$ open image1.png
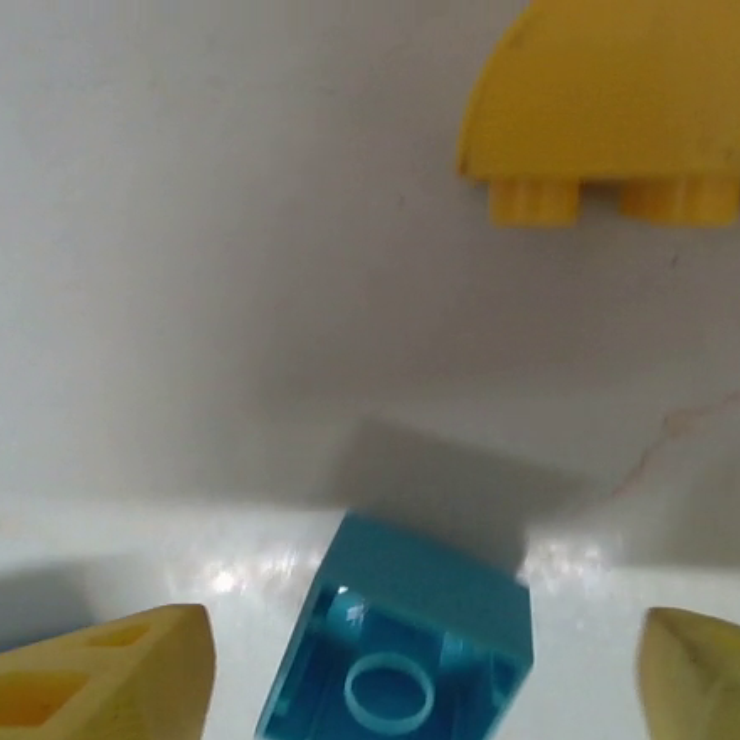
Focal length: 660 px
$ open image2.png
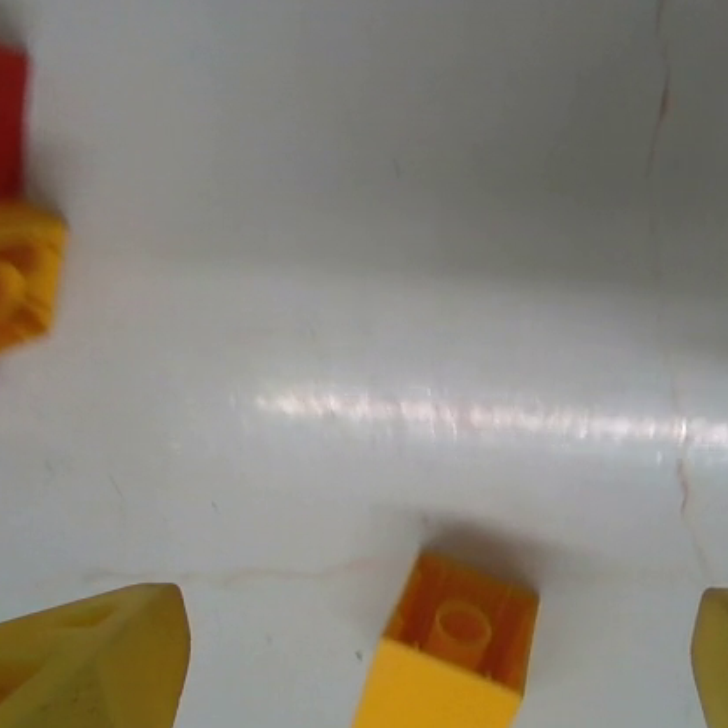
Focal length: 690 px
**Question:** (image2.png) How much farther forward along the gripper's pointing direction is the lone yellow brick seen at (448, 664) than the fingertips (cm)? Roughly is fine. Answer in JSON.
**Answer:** {"answer_cm": 3}

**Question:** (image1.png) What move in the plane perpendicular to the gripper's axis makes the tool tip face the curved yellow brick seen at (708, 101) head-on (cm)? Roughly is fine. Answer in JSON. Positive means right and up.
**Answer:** {"right_cm": 2, "up_cm": 7}

